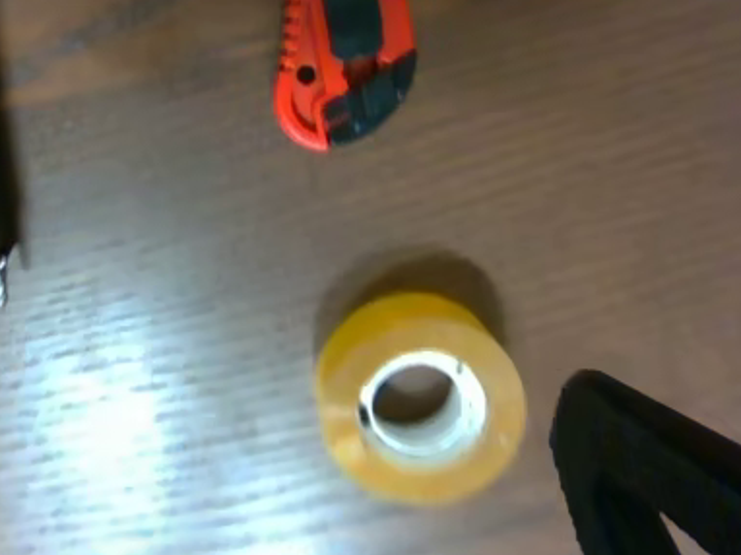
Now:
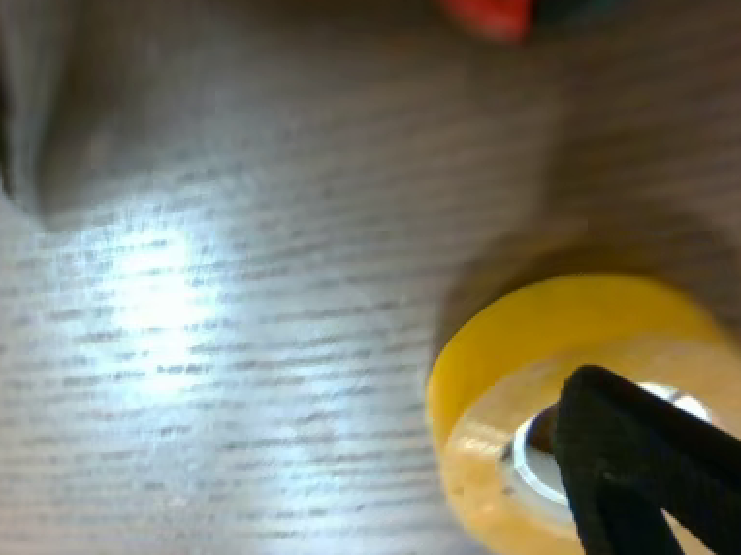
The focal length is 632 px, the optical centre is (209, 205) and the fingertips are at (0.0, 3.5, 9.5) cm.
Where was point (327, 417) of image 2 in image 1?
[250, 416]
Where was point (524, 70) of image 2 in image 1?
[337, 172]
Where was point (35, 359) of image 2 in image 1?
[42, 391]
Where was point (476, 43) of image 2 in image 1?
[306, 158]
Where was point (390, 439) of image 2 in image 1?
[296, 429]
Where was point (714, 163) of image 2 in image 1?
[454, 219]
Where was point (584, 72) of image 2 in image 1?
[370, 171]
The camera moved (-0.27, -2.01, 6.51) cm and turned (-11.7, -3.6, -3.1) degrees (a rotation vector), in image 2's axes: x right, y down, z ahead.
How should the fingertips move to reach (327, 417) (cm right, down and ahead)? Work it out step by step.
In image 1: (250, 416)
Lens distortion: small
Corrected for the turn = (250, 416) rotated by (11.7, 3.6, 3.1) degrees = (280, 284)
Disparity in y = 284 − 417 = -133 px
Pixels from centre = 284 − 205 = 79 px
Depth = (focal length × move down − pixels from centre × move ahead) / disparity = (632 × (-2.01) − 79 × 6.51) / (-133) = (-1270.32 − 514.29) / (-133) = -1784.61 / (-133) = 13.4 cm
Right of the camera = (x − centre x) × depth / focal length = (327 − 209) × 13.4 / 632 = 2.5 cm
Down from the camera = (y − centre y) × depth / focal length = (417 − 205) × 13.4 / 632 = 4.5 cm
Offset = (right, down, depth) − fingertips = (2.5, 4.5, 13.4) − (0.0, 3.5, 9.5) = (2.5, 1.0, 3.9) cm
Would closing now pinch that exact spot? no
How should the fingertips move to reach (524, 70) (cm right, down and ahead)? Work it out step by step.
In image 1: (337, 172)
Lens distortion: small
Corrected for the turn = (337, 172) rotated by (11.7, 3.6, 3.1) degrees = (389, 46)
Disparity in x = 389 − 524 = -135 px
Pixels from centre = 389 − 209 = 180 px
Depth = (focal length × move right − pixels from centre × move ahead) / disparity = (632 × (-0.27) − 180 × 6.51) / (-135) = (-170.64 − 1171.8) / (-135) = -1342.44 / (-135) = 9.9 cm
Right of the camera = (x − centre x) × depth / focal length = (524 − 209) × 9.9 / 632 = 4.9 cm
Down from the camera = (y − centre y) × depth / focal length = (70 − 205) × 9.9 / 632 = -2.1 cm
Offset = (right, down, depth) − fingertips = (4.9, -2.1, 9.9) − (0.0, 3.5, 9.5) = (4.9, -5.6, 0.4) cm
Would closing now pinch that exact spot? no
